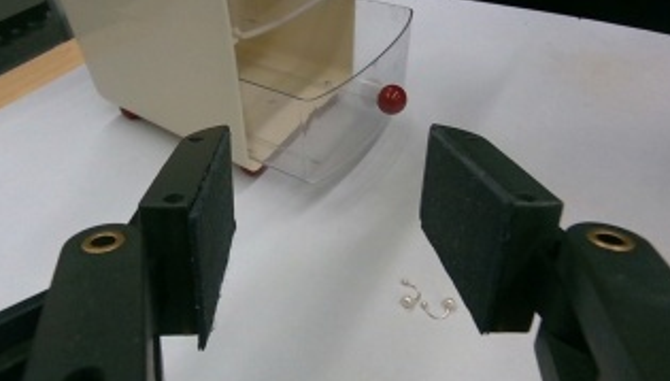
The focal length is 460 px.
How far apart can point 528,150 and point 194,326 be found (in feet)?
0.951

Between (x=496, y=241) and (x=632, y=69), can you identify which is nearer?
(x=496, y=241)

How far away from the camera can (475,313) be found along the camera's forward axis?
9.2cm

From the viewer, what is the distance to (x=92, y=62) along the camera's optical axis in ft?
1.016

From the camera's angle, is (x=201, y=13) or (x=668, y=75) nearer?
(x=201, y=13)

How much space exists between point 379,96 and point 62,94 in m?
0.281

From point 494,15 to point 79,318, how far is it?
489 millimetres

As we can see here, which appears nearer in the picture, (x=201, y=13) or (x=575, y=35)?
(x=201, y=13)

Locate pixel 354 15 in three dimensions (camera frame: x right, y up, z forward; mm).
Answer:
(12, 119, 315)

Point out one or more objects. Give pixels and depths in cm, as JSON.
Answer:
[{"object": "red knob", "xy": [394, 98], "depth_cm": 26.6}]

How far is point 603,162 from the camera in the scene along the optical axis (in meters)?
0.312

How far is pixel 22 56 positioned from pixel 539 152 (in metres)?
2.046

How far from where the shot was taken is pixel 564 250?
7.8 cm

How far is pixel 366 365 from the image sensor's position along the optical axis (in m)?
0.215

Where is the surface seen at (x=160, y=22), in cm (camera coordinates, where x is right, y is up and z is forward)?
(-9.5, 9.1, 24.2)

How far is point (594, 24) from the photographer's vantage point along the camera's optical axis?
45.0cm

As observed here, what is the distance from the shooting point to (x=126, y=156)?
1.048 ft

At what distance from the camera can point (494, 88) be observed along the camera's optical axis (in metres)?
0.375
